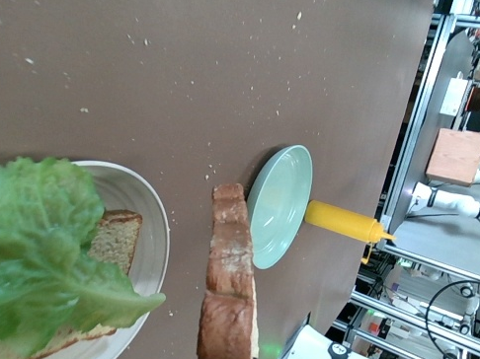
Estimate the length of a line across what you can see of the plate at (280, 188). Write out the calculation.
Actual size ≈ 19.0 cm
Opposite edges: (257, 266), (294, 145)
Size in pixels = sqrt((294 - 257)^2 + (266 - 145)^2) = 127 px
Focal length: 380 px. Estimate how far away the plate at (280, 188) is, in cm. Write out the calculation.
Depth = focal length * actual size / size in pixels = 380 * 19.0 / 127 = 56.9 cm
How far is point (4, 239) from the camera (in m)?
0.210
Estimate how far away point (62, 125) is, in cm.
26.3
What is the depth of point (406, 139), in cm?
195.9
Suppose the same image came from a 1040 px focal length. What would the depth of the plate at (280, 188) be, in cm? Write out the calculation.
Depth = focal length * actual size / size in pixels = 1040 * 19.0 / 127 = 155.6 cm
